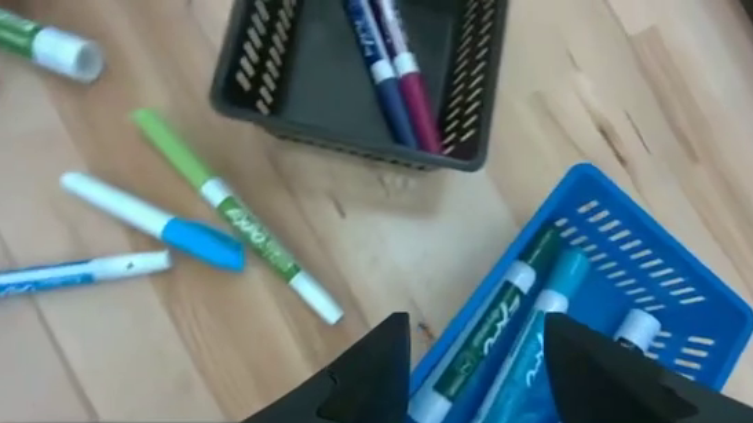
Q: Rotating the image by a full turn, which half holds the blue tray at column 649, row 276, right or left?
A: right
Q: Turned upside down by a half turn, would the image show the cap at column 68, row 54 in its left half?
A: no
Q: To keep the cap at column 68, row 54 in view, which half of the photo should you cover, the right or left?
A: right
